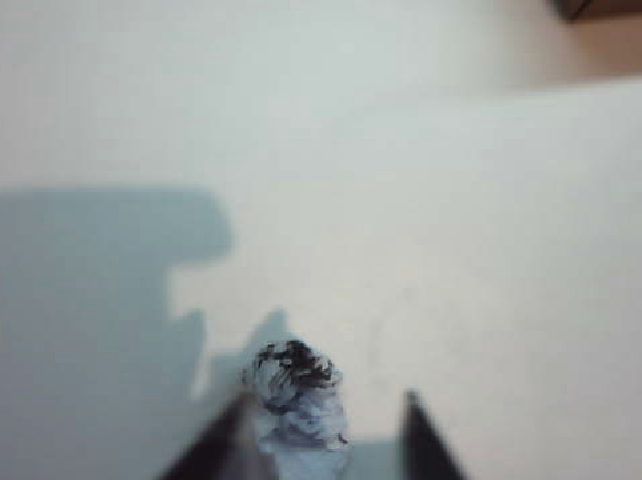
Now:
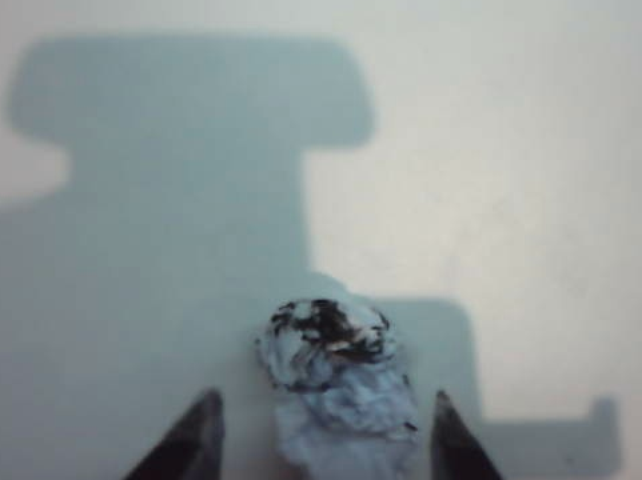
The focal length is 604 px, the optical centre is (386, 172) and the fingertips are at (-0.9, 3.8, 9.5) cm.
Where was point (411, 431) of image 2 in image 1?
[343, 443]
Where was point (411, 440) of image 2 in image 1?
[343, 451]
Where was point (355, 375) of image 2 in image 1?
[309, 398]
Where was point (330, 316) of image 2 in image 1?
[299, 350]
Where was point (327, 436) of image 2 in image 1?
[283, 447]
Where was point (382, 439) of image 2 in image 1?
[322, 449]
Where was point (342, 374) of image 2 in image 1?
[299, 397]
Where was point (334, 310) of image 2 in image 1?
[302, 346]
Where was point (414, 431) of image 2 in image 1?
[345, 444]
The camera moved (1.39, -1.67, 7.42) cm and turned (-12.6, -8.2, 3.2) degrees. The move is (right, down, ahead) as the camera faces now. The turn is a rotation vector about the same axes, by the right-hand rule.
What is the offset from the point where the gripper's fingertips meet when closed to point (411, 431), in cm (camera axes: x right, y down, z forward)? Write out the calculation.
Same point in image 1: (343, 443)
Lens distortion: small
With the camera's turn undone = (343, 443) rotated by (12.6, 8.2, -3.2) degrees = (440, 295)
Disparity in y = 295 − 431 = -136 px
Pixels from centre = 295 − 172 = 123 px
Depth = (focal length × move down − pixels from centre × move ahead) / disparity = (604 × (-1.67) − 123 × 7.42) / (-136) = (-1008.68 − 912.66) / (-136) = -1921.34 / (-136) = 14.1 cm
Right of the camera = (x − centre x) × depth / focal length = (411 − 386) × 14.1 / 604 = 0.6 cm
Down from the camera = (y − centre y) × depth / focal length = (431 − 172) × 14.1 / 604 = 6.0 cm
From the fingertips = (right, down, depth) − fingertips = (0.6, 6.0, 14.1) − (-0.9, 3.8, 9.5) = (1.5, 2.2, 4.6) cm
If I closed now, would that point be between the fingertips? no
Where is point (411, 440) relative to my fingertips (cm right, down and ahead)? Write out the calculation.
Same point in image 1: (343, 451)
Lens distortion: small
With the camera's turn undone = (343, 451) rotated by (12.6, 8.2, -3.2) degrees = (441, 302)
Disparity in y = 302 − 440 = -138 px
Pixels from centre = 302 − 172 = 130 px
Depth = (focal length × move down − pixels from centre × move ahead) / disparity = (604 × (-1.67) − 130 × 7.42) / (-138) = (-1008.68 − 964.6) / (-138) = -1973.28 / (-138) = 14.3 cm
Right of the camera = (x − centre x) × depth / focal length = (411 − 386) × 14.3 / 604 = 0.6 cm
Down from the camera = (y − centre y) × depth / focal length = (440 − 172) × 14.3 / 604 = 6.3 cm
From the fingertips = (right, down, depth) − fingertips = (0.6, 6.3, 14.3) − (-0.9, 3.8, 9.5) = (1.5, 2.5, 4.8) cm
If I closed now, would that point be between the fingertips? no
